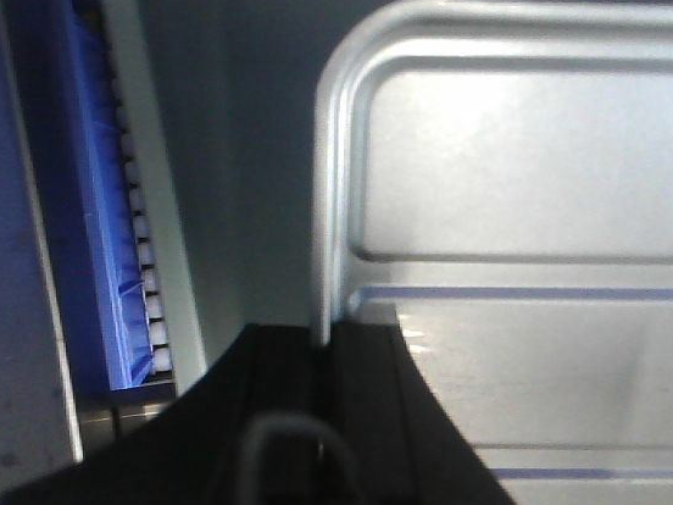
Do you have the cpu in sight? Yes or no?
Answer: no
Locate the tray with one point.
Answer: (519,192)
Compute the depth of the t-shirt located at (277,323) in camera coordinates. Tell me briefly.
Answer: I don't see the t-shirt anywhere in the frame.
Could you check which is nearer to the camera, the can located at (586,362) or the point at (178,383)? Tell me briefly.
Answer: I can't spot any can.
